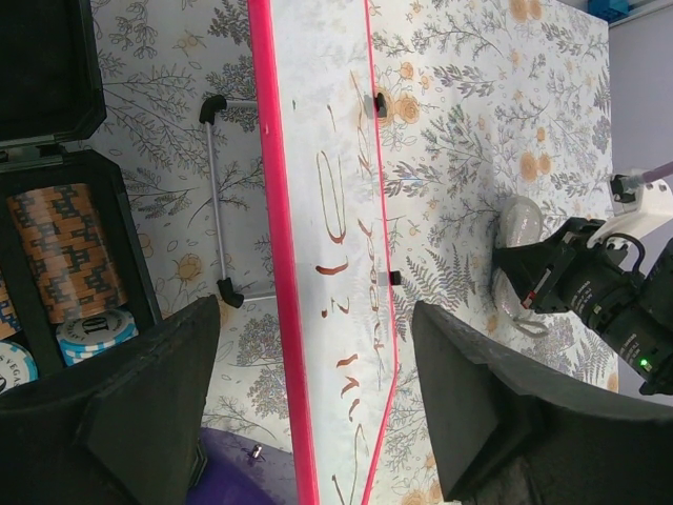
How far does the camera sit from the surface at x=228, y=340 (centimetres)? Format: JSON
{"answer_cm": 34.5}
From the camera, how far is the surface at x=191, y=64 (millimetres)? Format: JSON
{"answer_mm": 328}
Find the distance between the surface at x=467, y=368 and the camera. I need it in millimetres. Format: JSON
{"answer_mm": 94}
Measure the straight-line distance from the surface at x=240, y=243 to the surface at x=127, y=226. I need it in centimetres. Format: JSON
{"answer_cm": 10.7}
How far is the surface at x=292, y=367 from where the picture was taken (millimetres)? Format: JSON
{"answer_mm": 142}
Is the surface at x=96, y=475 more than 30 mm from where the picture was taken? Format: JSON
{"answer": true}
